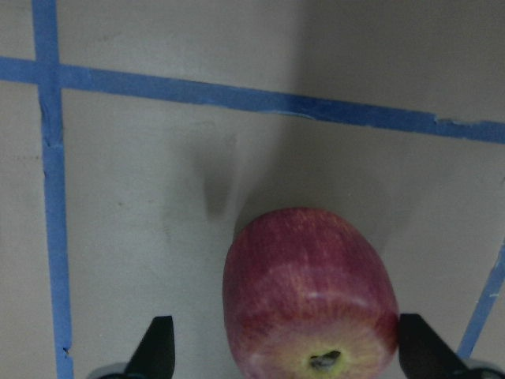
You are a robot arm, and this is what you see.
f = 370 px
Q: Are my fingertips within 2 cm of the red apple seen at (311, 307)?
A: no
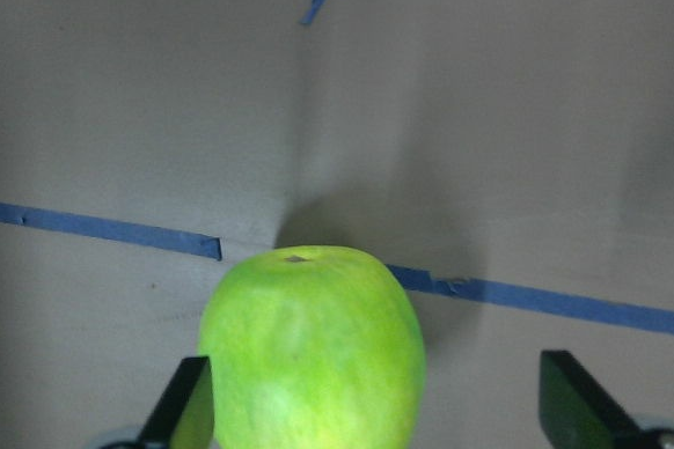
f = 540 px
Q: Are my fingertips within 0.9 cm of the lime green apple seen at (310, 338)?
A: no
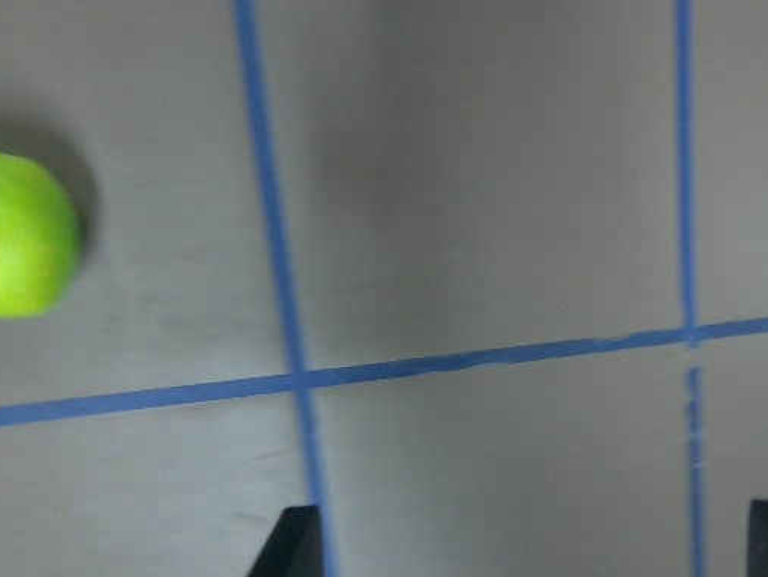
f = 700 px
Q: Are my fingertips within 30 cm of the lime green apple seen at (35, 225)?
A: yes
